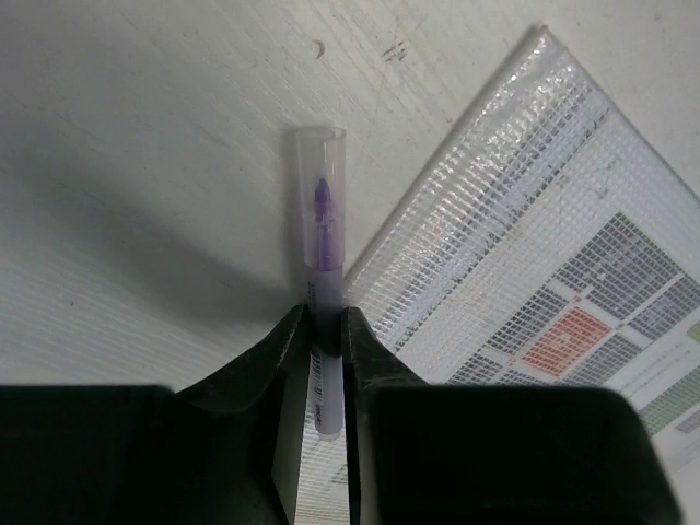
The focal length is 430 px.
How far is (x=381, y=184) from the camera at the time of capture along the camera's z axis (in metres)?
0.13

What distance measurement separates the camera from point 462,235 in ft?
0.47

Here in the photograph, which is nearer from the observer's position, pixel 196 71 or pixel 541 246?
pixel 196 71

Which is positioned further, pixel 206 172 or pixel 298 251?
pixel 298 251

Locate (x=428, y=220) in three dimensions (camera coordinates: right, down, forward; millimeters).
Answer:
(28, -15, 137)

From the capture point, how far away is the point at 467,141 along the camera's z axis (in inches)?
4.94

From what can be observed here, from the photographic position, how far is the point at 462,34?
0.357ft

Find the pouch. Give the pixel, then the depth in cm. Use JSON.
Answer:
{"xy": [547, 272], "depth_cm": 16.3}

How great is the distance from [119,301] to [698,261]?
0.23 m

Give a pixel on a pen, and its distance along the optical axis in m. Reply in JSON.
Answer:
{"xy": [319, 213], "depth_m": 0.127}

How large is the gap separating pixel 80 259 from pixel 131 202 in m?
0.02

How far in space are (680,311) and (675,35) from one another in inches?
5.21

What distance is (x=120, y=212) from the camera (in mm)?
113

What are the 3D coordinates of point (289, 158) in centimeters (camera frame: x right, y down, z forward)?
(-1.4, -2.9, 11.6)

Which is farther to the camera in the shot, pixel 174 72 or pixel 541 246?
pixel 541 246

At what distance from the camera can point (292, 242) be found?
5.16 inches

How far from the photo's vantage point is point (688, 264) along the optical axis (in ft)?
0.60

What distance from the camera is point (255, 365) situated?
9.0cm

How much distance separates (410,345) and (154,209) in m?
0.10
